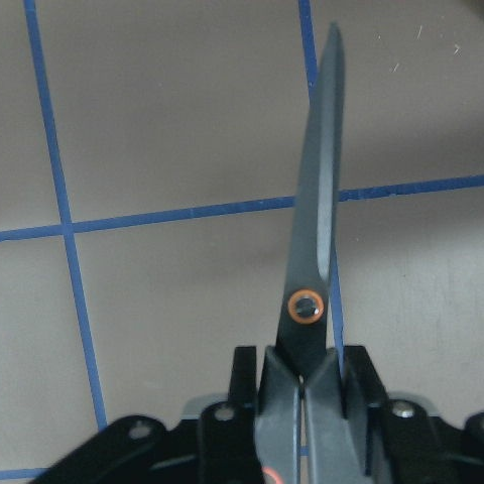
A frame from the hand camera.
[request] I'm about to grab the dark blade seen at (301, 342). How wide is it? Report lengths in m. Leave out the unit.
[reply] 0.012
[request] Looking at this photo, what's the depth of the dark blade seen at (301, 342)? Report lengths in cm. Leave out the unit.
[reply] 13.7
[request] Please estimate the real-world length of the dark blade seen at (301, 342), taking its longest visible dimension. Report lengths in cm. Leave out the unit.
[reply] 9.6
